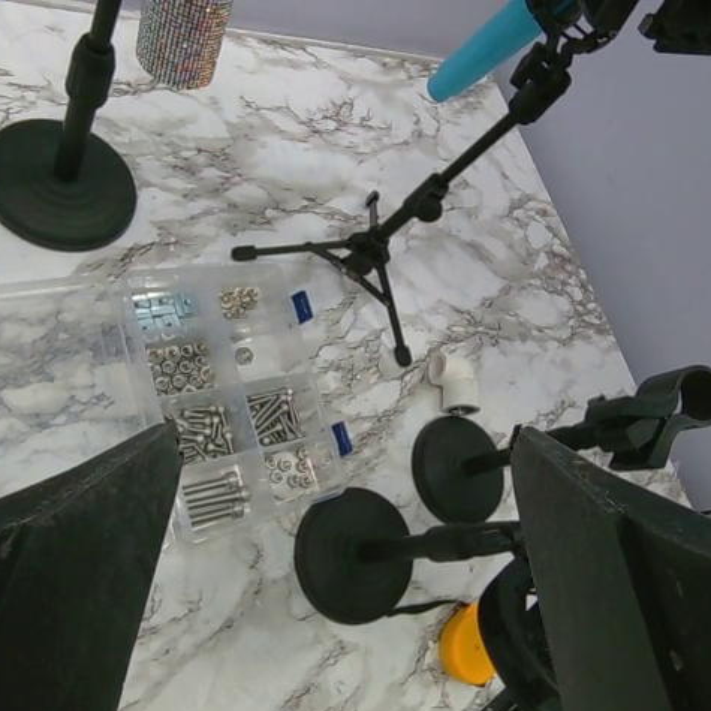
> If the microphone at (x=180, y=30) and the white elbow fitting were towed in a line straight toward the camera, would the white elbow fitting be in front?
no
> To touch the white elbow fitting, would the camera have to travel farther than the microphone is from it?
yes
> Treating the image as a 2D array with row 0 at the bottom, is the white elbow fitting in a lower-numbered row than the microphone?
yes
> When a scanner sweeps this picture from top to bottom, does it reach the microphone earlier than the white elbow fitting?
yes
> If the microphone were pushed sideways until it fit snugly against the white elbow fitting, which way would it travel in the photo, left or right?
right
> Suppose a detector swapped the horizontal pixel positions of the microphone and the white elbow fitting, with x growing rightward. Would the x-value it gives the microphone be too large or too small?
too large
